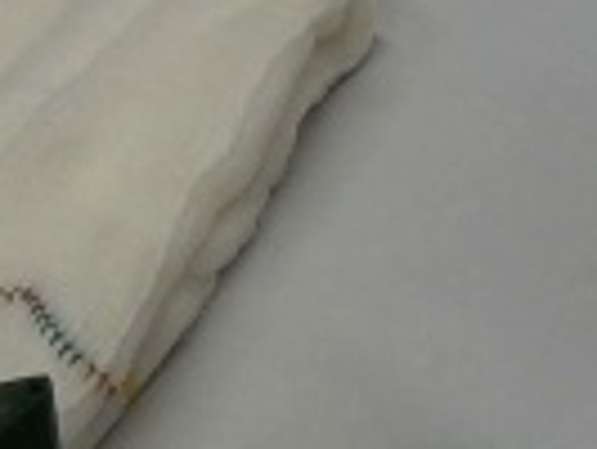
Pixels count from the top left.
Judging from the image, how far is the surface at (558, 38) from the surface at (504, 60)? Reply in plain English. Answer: Looks like 12 mm.
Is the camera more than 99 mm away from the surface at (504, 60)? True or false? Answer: true
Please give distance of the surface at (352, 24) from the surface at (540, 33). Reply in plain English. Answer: I'd say 39 mm.
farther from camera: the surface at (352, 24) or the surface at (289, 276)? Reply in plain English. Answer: The surface at (352, 24).
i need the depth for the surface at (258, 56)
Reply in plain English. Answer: Depth: 193 mm.
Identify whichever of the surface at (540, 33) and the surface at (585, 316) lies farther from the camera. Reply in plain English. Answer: The more distant is the surface at (540, 33).
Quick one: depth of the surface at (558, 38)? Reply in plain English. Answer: It's roughly 203 mm from the lens.
